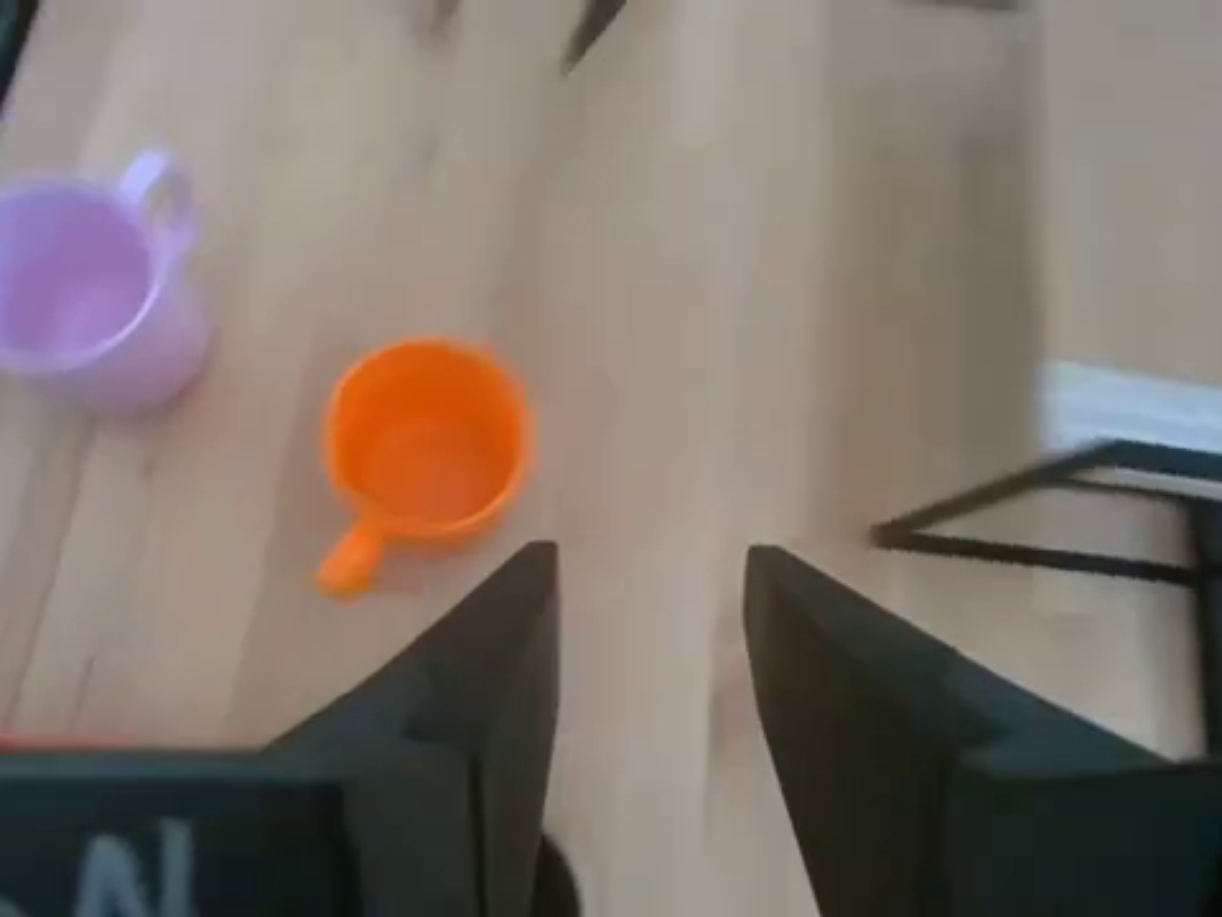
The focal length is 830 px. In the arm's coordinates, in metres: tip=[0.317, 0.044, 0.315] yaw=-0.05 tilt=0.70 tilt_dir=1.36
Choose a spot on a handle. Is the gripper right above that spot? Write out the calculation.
Handle: pixel (154, 179)
Spot straight below the gripper: (523, 701)
Gap right in the image ≈ -0.176 m
Gap up in the image ≈ 0.216 m
Image right, in the arm's axes = (cos(yaw), sin(yaw)) = (cos(-0.05), sin(-0.05)) = (0.999, -0.050)
Image up, in the arm's axes = (-sin(yaw), cos(yaw)) = (0.050, 0.999)
Move = gap right * image right + gap up * image up = -0.176 * (0.999, -0.050) + 0.216 * (0.050, 0.999) = (-0.165, 0.225) m
Target = tip + move = (0.317, 0.044) + (-0.165, 0.225) = (0.152, 0.269) m
Distance to move = sqrt((-0.165)^2 + 0.225^2) = 0.279 m
Lined up (within 0.02 m)? 0.279 >= 0.02, so no
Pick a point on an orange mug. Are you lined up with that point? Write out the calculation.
Orange mug: pixel (423, 416)
Spot straight below the gripper: (523, 701)
Gap right in the image ≈ -0.057 m
Gap up in the image ≈ 0.140 m
Image right, in the arm's axes = (cos(yaw), sin(yaw)) = (cos(-0.05), sin(-0.05)) = (0.999, -0.050)
Image up, in the arm's axes = (-sin(yaw), cos(yaw)) = (0.050, 0.999)
Move = gap right * image right + gap up * image up = -0.057 * (0.999, -0.050) + 0.140 * (0.050, 0.999) = (-0.050, 0.143) m
Target = tip + move = (0.317, 0.044) + (-0.050, 0.143) = (0.267, 0.187) m
Distance to move = sqrt((-0.050)^2 + 0.143^2) = 0.151 m
Lined up (within 0.02 m)? 0.151 >= 0.02, so no
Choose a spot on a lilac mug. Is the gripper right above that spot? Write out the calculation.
Lilac mug: pixel (67, 306)
Spot straight below the gripper: (523, 701)
Gap right in the image ≈ -0.228 m
Gap up in the image ≈ 0.178 m
Image right, in the arm's axes = (cos(yaw), sin(yaw)) = (cos(-0.05), sin(-0.05)) = (0.999, -0.050)
Image up, in the arm's axes = (-sin(yaw), cos(yaw)) = (0.050, 0.999)
Move = gap right * image right + gap up * image up = -0.228 * (0.999, -0.050) + 0.178 * (0.050, 0.999) = (-0.219, 0.189) m
Target = tip + move = (0.317, 0.044) + (-0.219, 0.189) = (0.098, 0.233) m
Distance to move = sqrt((-0.219)^2 + 0.189^2) = 0.289 m
Lined up (within 0.02 m)? 0.289 >= 0.02, so no
